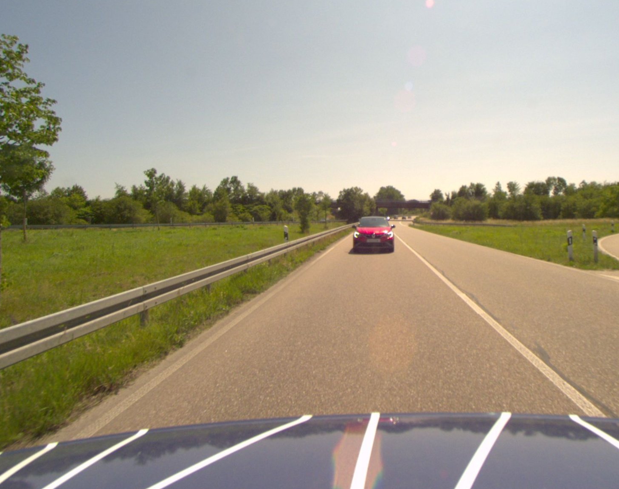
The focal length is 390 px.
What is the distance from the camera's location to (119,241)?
23.2 metres

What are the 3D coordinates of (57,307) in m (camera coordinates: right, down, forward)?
(-4.96, 1.24, 9.00)

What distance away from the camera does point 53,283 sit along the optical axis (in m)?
11.2

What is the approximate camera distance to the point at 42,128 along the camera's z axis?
7956 mm

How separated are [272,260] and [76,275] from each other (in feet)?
18.3

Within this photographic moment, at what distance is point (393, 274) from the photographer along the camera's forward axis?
35.5ft

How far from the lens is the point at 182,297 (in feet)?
20.6

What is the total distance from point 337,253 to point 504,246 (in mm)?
8700

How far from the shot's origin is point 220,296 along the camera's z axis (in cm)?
749

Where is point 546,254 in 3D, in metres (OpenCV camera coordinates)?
(9.71, 0.46, 14.35)

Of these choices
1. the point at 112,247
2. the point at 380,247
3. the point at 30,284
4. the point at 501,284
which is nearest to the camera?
the point at 501,284

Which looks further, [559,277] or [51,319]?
[559,277]

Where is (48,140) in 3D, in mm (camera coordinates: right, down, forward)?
(-4844, -2022, 8290)

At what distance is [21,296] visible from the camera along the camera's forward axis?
398 inches

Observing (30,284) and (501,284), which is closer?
(501,284)

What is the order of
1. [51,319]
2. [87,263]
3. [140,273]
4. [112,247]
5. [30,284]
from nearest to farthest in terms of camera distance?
[51,319]
[30,284]
[140,273]
[87,263]
[112,247]

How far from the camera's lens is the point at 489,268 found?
1099 centimetres

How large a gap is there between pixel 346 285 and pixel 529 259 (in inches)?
314

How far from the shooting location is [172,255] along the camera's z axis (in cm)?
1687

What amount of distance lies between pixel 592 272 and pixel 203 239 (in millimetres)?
20106

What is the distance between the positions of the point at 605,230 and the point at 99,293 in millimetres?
35680

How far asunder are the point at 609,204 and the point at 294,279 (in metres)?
69.2

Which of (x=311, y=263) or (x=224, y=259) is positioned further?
(x=224, y=259)
